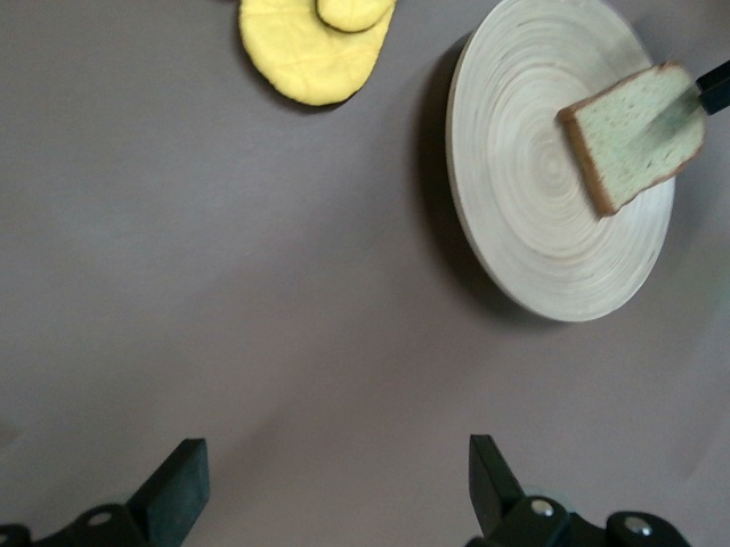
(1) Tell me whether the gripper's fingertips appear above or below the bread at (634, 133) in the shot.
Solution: The gripper's fingertips appear below the bread at (634, 133) in the shot.
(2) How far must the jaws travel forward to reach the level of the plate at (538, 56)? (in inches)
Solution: 10.0 in forward.
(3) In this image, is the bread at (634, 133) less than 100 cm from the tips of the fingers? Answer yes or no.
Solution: yes
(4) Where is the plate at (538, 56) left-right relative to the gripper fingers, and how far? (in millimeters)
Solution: My estimate is 163 mm right.
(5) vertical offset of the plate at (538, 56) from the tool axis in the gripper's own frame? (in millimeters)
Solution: The gripper's vertical error to the plate at (538, 56), expressed in its own frame, is 241 mm up.
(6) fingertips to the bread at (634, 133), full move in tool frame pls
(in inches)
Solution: Move the gripper 10.7 in right, 7.1 in up and 11.2 in forward.
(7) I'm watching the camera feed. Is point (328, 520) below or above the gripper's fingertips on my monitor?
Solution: In the shot, point (328, 520) is below the gripper's fingertips.
